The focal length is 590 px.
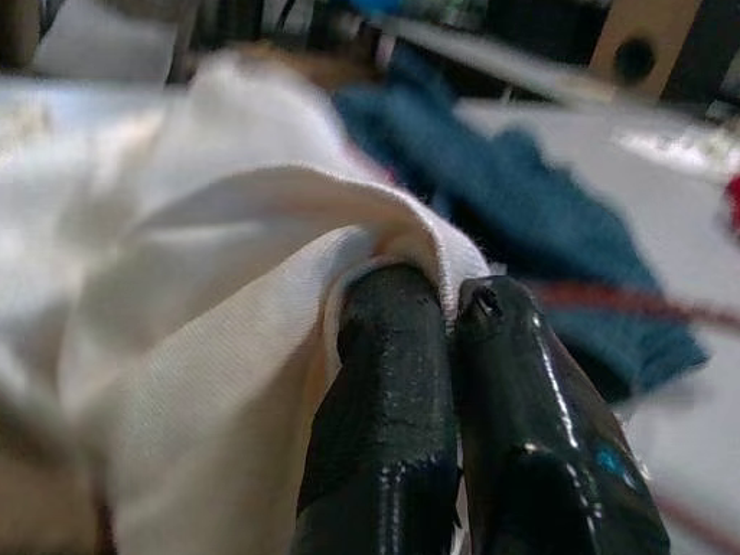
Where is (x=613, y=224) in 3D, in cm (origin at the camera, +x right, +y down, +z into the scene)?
(20.8, -4.5, 48.5)

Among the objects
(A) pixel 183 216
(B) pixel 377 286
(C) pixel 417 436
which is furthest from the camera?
(A) pixel 183 216

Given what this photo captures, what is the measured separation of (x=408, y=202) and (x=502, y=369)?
0.037 metres

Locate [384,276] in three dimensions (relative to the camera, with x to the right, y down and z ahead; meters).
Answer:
(0.002, 0.000, 0.088)

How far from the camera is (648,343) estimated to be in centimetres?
36.6

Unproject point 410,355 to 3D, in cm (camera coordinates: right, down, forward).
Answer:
(0.5, 0.9, 7.0)

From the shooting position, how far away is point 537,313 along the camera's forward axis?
0.079 m

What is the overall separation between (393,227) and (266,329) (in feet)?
0.089

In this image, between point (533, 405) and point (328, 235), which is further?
point (328, 235)

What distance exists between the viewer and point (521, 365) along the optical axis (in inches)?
2.69

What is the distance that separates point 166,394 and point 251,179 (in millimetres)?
42

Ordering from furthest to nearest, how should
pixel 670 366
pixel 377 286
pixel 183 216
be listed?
pixel 670 366 → pixel 183 216 → pixel 377 286

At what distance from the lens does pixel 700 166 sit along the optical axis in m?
0.867

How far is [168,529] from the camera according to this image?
97 millimetres

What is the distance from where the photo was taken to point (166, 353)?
10.6 cm

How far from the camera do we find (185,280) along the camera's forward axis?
12.5 cm

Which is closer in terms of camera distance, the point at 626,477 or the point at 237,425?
the point at 626,477

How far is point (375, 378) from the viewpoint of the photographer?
6.6 cm

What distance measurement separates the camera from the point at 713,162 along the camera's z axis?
0.893m

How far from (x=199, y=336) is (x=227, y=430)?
0.017 meters

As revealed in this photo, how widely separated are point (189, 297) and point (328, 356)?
0.140 feet

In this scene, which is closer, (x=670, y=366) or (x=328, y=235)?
(x=328, y=235)

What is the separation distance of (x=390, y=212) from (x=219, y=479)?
0.167ft
